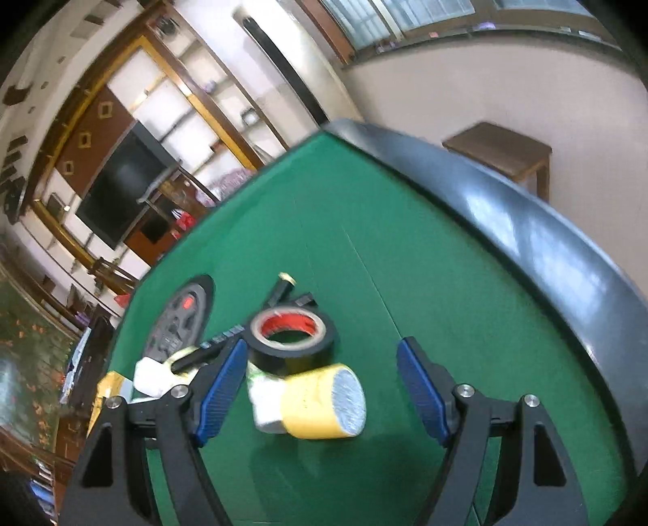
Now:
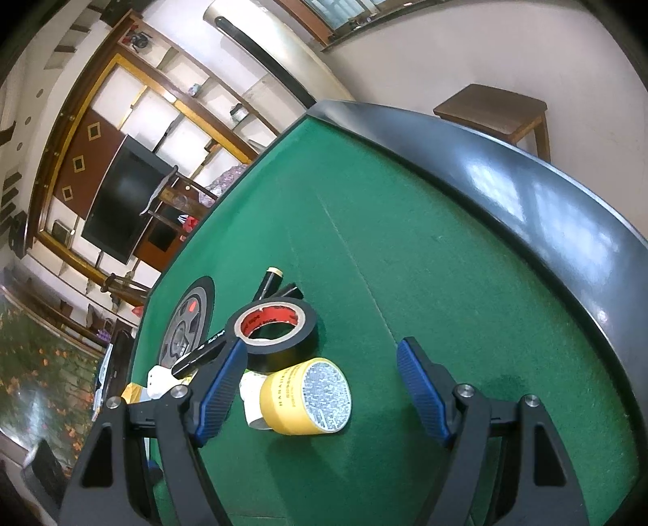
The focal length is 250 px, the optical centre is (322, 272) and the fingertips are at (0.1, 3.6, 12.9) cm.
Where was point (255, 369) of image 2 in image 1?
[271, 371]
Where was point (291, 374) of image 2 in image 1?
[318, 378]
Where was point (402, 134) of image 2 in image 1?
[418, 163]
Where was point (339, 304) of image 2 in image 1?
[354, 316]
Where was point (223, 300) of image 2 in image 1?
[224, 300]
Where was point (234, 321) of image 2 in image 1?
[249, 323]
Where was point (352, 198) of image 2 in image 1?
[370, 219]
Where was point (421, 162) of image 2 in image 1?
[435, 191]
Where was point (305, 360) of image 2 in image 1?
[324, 366]
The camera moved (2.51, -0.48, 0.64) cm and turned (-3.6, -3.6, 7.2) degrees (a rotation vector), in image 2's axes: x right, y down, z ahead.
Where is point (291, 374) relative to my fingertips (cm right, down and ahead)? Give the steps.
Same point in image 1: (318, 378)
Lens distortion: small
Without the rotation = (318, 378) rotated by (3.6, 3.6, -7.2) degrees = (346, 359)
Parallax in x = 346 − 291 = 55 px
Pixels from centre = 346 − 322 = 24 px
Depth = (focal length × move right − pixels from centre × move ahead) ÷ parallax = (250 × 2.51 − 24 × 0.64) ÷ 55 = (627.5 − 15.36) ÷ 55 = 612.14 ÷ 55 = 11.1 cm
Right of the camera ≈ -1.5 cm
Down from the camera ≈ 4.8 cm
Offset = (right, down, depth) − fingertips = (-1.5, 4.8, 11.1) − (0.1, 3.6, 12.9) = (-1.6, 1.2, -1.8) cm
Would the fingertips close on that exact spot? yes
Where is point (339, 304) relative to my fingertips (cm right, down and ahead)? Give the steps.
Same point in image 1: (354, 316)
Lens distortion: small
Without the rotation = (354, 316) rotated by (3.6, 3.6, -7.2) degrees = (374, 295)
Parallax in x = 374 − 339 = 35 px
Pixels from centre = 374 − 322 = 52 px
Depth = (focal length × move right − pixels from centre × move ahead) ÷ parallax = (250 × 2.51 − 52 × 0.64) ÷ 35 = (627.5 − 33.28) ÷ 35 = 594.22 ÷ 35 = 17.0 cm
Right of the camera = (x − centre x) × depth ÷ focal length = (339 − 322) × 17.0 ÷ 250 = 1.2 cm
Down from the camera = (y − centre y) × depth ÷ focal length = (304 − 272) × 17.0 ÷ 250 = 2.2 cm
Offset = (right, down, depth) − fingertips = (1.2, 2.2, 17.0) − (0.1, 3.6, 12.9) = (1.1, -1.4, 4.1) cm
Would the fingertips close on that exact spot? no
